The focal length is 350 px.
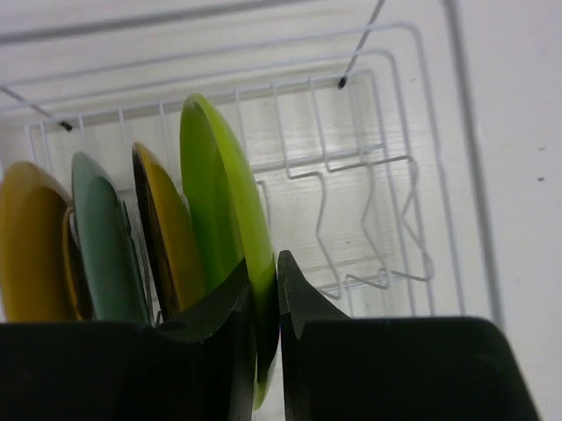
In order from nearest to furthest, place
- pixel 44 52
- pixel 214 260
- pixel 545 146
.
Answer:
pixel 214 260 < pixel 44 52 < pixel 545 146

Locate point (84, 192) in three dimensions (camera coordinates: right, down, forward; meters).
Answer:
(-0.096, -0.010, 0.167)

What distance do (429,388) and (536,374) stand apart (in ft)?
1.283

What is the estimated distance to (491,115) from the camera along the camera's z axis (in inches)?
12.05

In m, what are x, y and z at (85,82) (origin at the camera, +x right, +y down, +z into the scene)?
(-0.162, -0.108, 0.282)

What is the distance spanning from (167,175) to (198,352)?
150 mm

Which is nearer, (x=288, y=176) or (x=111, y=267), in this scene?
(x=111, y=267)

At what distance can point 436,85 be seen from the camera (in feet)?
0.990

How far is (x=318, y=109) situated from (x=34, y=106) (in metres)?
0.232

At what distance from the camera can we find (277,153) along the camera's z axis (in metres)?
0.295

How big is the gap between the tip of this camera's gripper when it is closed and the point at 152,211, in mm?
63

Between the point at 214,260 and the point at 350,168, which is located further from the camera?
the point at 350,168

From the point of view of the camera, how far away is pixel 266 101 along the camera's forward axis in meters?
0.293

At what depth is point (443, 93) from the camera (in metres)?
0.303

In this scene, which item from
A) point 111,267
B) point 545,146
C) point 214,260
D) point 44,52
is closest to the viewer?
point 111,267

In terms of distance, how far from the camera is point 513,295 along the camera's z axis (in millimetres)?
315

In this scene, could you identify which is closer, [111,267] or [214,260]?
[111,267]

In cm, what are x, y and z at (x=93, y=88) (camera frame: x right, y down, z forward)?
(-15.6, -10.3, 28.3)

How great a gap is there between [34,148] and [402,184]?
0.310m

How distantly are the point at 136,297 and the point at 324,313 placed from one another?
128mm

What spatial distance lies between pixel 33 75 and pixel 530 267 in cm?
46.1

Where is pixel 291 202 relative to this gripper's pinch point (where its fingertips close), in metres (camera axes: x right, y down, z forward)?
(0.013, -0.029, 0.149)

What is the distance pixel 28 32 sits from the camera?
0.278 m

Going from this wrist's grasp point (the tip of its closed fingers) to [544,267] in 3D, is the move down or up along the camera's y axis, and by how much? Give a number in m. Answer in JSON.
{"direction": "down", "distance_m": 0.031}

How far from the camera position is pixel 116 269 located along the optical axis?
0.539ft

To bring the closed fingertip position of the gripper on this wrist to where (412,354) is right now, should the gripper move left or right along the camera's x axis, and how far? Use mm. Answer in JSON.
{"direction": "right", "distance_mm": 17}

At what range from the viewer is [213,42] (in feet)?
0.945
